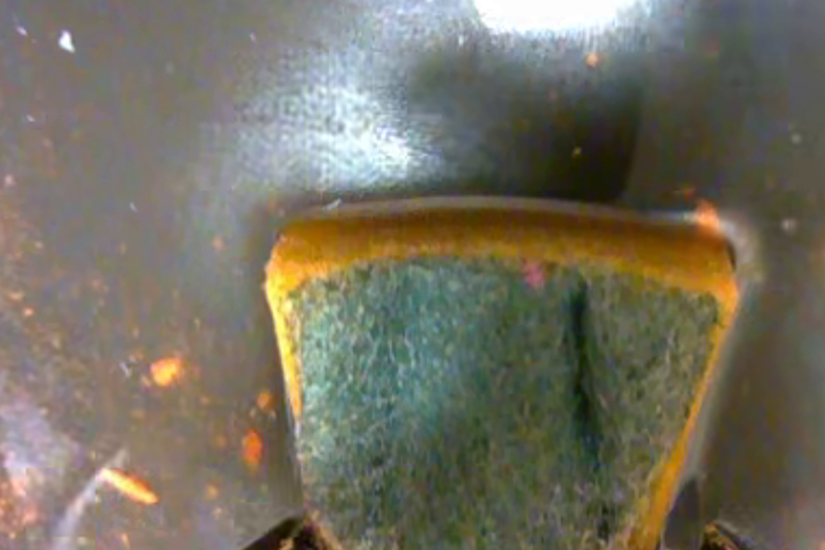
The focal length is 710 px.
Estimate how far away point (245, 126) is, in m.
0.09
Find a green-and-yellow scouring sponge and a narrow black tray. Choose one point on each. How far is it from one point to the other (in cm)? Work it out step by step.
Green-and-yellow scouring sponge: pixel (501, 367), depth ≈ 7.9 cm
Narrow black tray: pixel (76, 239), depth ≈ 9.5 cm
Gap in the image plane ≈ 6.0 cm
Depth gap = 9.5 - 7.9 = 1.6 cm
Straight-line distance = √(gap in the image plane² + depth gap²) = √(6.0² + 1.6²) = 6.2 cm
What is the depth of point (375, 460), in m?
0.08
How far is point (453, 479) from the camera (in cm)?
8.1
